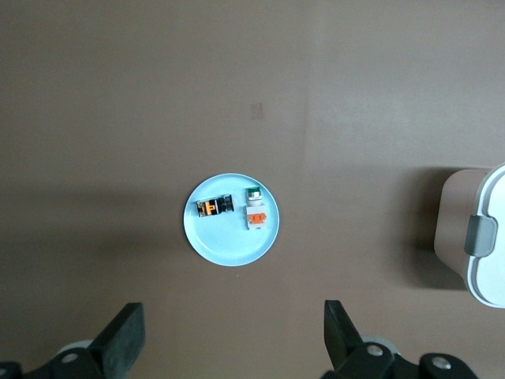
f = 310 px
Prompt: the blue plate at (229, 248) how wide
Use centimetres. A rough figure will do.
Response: 19

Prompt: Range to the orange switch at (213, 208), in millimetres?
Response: 586

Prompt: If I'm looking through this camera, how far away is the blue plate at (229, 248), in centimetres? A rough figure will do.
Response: 62

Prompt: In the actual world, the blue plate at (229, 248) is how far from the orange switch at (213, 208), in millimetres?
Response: 92

